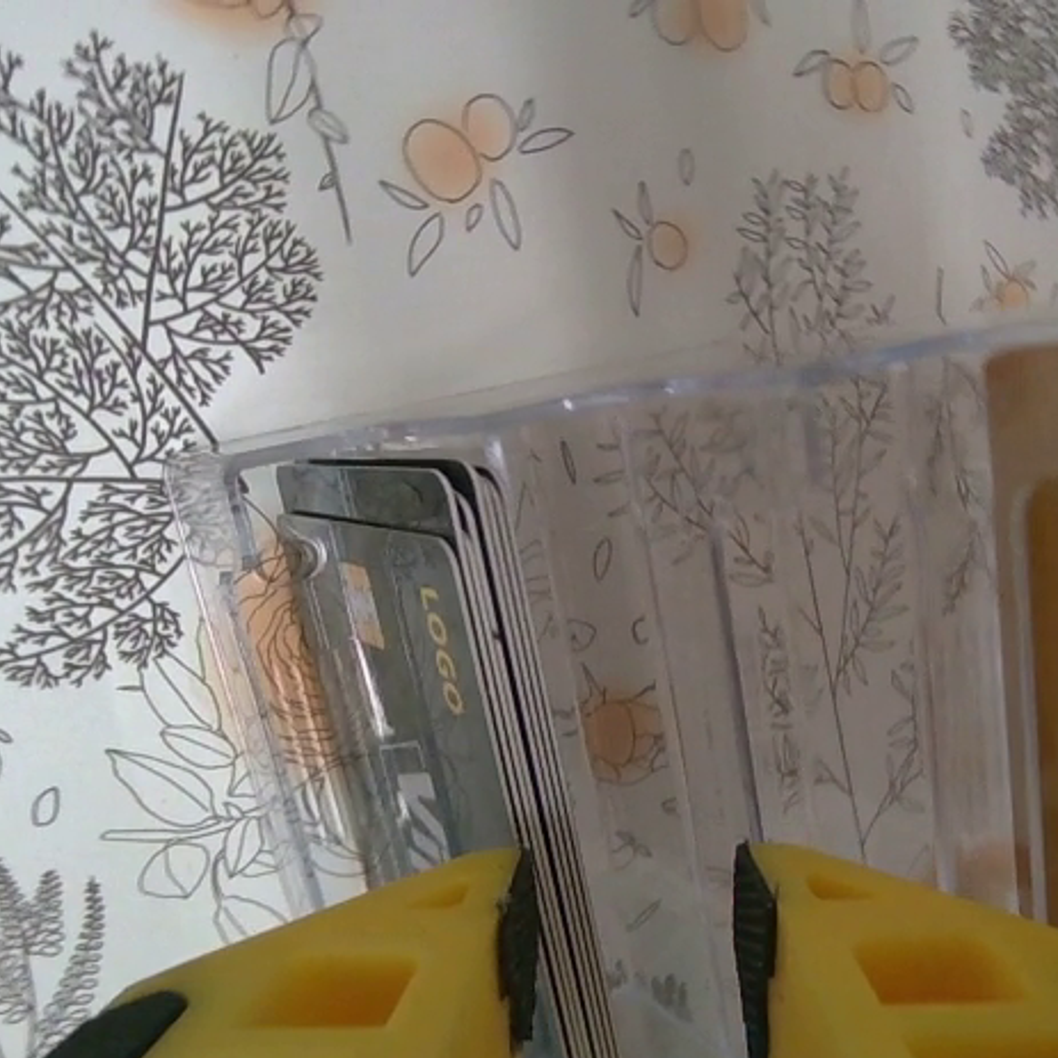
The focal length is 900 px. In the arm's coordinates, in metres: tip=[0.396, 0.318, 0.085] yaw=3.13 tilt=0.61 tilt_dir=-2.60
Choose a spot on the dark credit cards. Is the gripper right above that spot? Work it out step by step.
Dark credit cards: at (428, 663)
Where the gripper would land: (591, 848)
Gap right in the image: about -0.013 m
Gap up in the image: about 0.021 m
Image right, in the arm's axes = (cos(yaw), sin(yaw)) = (cos(3.13), sin(3.13)) = (-1.000, 0.012)
Image up, in the arm's axes = (-sin(yaw), cos(yaw)) = (-0.012, -1.000)
Move = gap right * image right + gap up * image up = -0.013 * (-1.000, 0.012) + 0.021 * (-0.012, -1.000) = (0.013, -0.021) m
New position = tip + move = (0.396, 0.318) + (0.013, -0.021) = (0.409, 0.297) m
Distance to move = sqrt(0.013^2 + (-0.021)^2) = 0.025 m
Lined up (within 0.02 m)? 0.025 >= 0.02, so no
